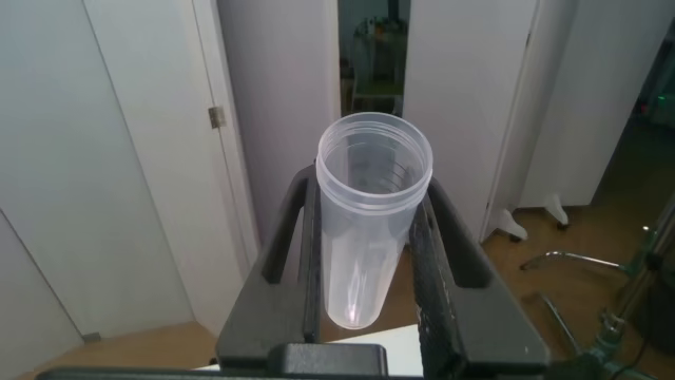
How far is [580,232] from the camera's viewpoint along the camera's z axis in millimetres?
1648

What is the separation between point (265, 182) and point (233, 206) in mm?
284

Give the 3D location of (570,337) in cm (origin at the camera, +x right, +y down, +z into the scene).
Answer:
(78.8, 47.9, 113.2)

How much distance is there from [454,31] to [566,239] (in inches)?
45.67

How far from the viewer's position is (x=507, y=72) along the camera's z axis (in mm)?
1157

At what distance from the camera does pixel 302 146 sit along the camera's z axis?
94.4 cm

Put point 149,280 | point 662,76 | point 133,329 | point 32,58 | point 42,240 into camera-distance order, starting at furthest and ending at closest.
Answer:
point 662,76 > point 133,329 > point 149,280 > point 42,240 > point 32,58

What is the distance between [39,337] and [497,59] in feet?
5.95

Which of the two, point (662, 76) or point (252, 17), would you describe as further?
point (662, 76)

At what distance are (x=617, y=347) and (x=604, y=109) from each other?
3.601ft

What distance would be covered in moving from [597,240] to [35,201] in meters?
2.21

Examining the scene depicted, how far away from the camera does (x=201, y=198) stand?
0.85 metres

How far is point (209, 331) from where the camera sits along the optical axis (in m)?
1.26

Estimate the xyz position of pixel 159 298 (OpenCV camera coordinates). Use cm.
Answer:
(-63.1, 37.7, 123.0)

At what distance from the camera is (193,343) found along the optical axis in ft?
3.99

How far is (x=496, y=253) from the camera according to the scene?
1549 mm

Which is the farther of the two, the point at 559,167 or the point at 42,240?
the point at 559,167

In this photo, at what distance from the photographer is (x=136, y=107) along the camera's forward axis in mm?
846

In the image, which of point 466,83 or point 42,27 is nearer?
point 42,27

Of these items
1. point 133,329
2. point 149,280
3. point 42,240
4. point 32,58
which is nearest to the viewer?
point 32,58

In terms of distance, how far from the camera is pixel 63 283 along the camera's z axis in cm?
111.9

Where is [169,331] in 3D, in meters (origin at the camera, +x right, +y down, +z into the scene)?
(-0.612, 0.512, 1.259)

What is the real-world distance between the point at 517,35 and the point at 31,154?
1.47m
